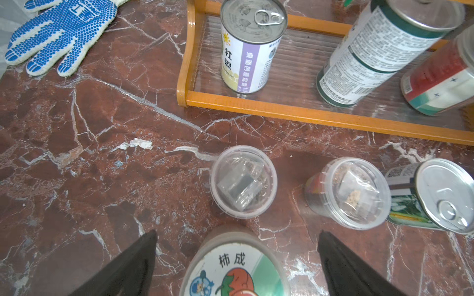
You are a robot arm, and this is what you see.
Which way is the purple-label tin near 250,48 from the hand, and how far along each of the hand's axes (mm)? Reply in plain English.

Travel 15 mm to the right, 95 mm up and 141 mm forward.

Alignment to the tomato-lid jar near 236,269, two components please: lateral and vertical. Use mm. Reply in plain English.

Adjust 0 mm to the left and 46 mm down.

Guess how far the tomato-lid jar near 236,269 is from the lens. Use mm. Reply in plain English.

The depth is 126 mm.

